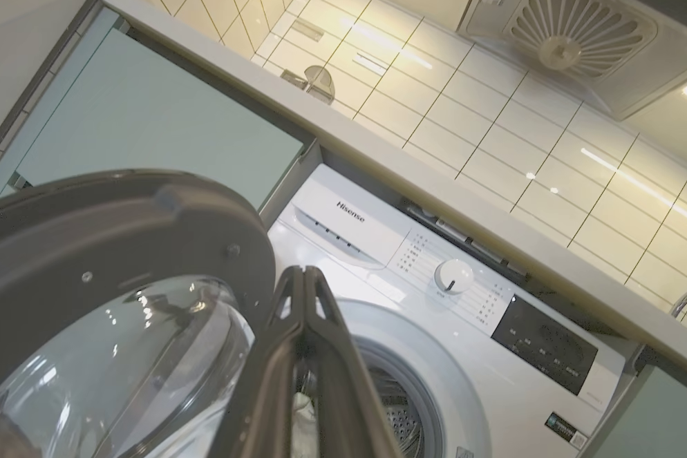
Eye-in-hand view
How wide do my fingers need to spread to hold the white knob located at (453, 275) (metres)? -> Approximately 0.061 m
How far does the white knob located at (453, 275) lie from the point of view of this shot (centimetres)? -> Approximately 51.3 cm
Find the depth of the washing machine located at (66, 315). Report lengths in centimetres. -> Approximately 20.5 cm
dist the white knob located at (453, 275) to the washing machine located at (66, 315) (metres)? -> Approximately 0.484 m
